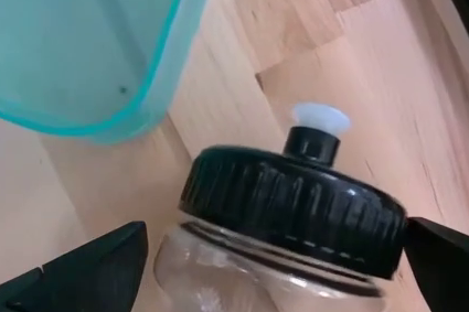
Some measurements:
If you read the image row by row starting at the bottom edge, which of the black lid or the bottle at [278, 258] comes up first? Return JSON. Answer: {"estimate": "the bottle"}
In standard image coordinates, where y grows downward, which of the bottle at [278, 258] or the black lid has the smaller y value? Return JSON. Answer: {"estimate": "the black lid"}
